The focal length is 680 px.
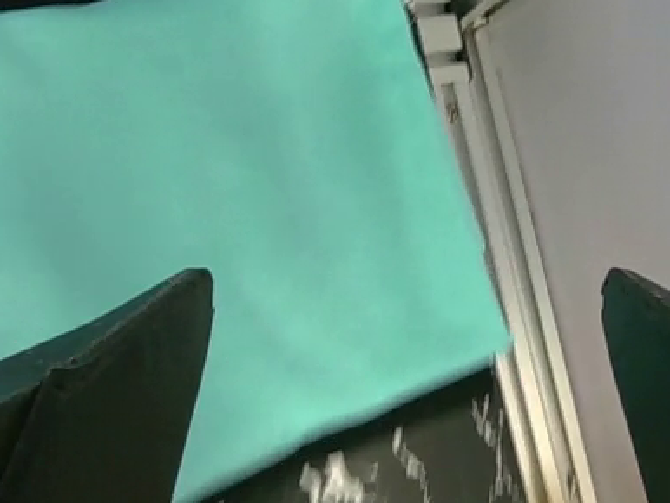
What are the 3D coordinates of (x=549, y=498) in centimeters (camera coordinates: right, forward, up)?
(11.7, 36.8, -13.4)

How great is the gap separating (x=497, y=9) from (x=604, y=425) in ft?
0.809

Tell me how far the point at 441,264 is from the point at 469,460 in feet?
0.353

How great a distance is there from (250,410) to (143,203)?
95 mm

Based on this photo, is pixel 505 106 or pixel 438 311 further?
pixel 505 106

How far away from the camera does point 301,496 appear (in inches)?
12.98

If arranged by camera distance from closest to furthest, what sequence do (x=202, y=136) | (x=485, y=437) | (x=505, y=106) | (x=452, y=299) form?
(x=202, y=136) < (x=452, y=299) < (x=485, y=437) < (x=505, y=106)

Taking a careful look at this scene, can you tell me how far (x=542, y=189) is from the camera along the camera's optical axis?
1.243ft

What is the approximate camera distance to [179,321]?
134mm

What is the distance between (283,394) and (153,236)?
0.277 ft

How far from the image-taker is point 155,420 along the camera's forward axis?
0.406 ft

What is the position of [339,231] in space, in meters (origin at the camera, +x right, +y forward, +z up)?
(0.003, 0.310, 0.009)

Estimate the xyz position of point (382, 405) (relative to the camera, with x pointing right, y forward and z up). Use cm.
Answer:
(2.2, 30.4, -6.7)

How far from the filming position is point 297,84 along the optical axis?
309 millimetres

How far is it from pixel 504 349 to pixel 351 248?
8.9cm

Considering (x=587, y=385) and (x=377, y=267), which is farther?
(x=587, y=385)

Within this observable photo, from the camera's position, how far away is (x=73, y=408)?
96 millimetres

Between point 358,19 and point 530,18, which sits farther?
point 530,18

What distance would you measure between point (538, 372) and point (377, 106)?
17.8 centimetres

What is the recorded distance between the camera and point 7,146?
0.272 meters

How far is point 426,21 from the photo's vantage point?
38.4 cm

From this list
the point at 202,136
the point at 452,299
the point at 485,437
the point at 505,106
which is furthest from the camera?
the point at 505,106

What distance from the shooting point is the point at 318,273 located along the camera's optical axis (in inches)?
12.01
